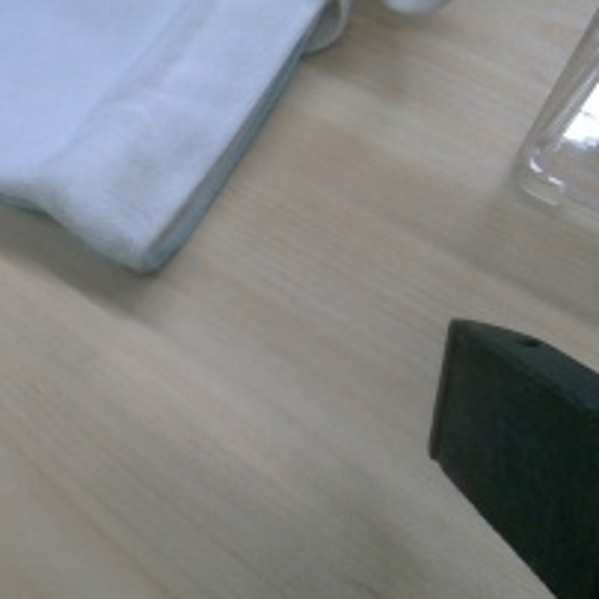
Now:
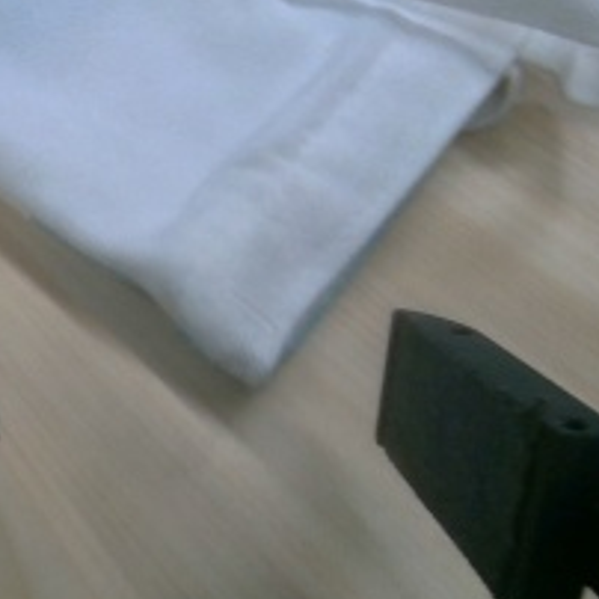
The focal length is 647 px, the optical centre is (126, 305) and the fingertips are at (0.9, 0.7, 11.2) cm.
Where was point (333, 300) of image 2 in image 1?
[212, 201]
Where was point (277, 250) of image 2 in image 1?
[149, 160]
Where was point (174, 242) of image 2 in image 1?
[58, 164]
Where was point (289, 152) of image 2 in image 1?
[152, 83]
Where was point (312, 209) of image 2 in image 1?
[176, 124]
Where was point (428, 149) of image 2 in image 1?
[273, 64]
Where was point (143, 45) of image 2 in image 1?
[32, 25]
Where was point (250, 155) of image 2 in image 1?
[121, 91]
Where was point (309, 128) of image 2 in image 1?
[169, 62]
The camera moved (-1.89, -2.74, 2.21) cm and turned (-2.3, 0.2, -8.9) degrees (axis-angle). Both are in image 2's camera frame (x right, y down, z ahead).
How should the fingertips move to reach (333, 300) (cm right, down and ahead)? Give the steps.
Same point in image 1: (212, 201)
Lens distortion: small
Corrected for the turn = (212, 201) rotated by (2.3, -0.2, 8.9) degrees = (227, 189)
Shift in y = 189 - 300 = -111 px
Pixels from centre = 189 - 305 = -116 px
Depth = (focal length × move down - pixels from centre × move ahead) / shift = (647 × (-2.74) - (-116) × 2.21) / (-111) = (-1772.78 - (-256.36)) / (-111) = -1516.42 / (-111) = 13.7 cm
Right of the camera = (x - centre x) × depth / focal length = (333 - 126) × 13.7 / 647 = 4.4 cm
Down from the camera = (y - centre y) × depth / focal length = (300 - 305) × 13.7 / 647 = -0.1 cm
Offset = (right, down, depth) - fingertips = (4.4, -0.1, 13.7) - (0.9, 0.7, 11.2) = (3.5, -0.8, 2.5) cm
Is that point where the fingertips would close? no
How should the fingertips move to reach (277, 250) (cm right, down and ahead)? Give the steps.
Same point in image 1: (149, 160)
Lens distortion: small
Corrected for the turn = (149, 160) rotated by (2.3, -0.2, 8.9) degrees = (171, 138)
Shift in y = 138 - 250 = -112 px
Pixels from centre = 138 - 305 = -167 px
Depth = (focal length × move down - pixels from centre × move ahead) / shift = (647 × (-2.74) - (-167) × 2.21) / (-112) = (-1772.78 - (-369.07)) / (-112) = -1403.71 / (-112) = 12.5 cm
Right of the camera = (x - centre x) × depth / focal length = (277 - 126) × 12.5 / 647 = 2.9 cm
Down from the camera = (y - centre y) × depth / focal length = (250 - 305) × 12.5 / 647 = -1.1 cm
Offset = (right, down, depth) - fingertips = (2.9, -1.1, 12.5) - (0.9, 0.7, 11.2) = (2.0, -1.8, 1.3) cm
Is that point where the fingertips would close? no
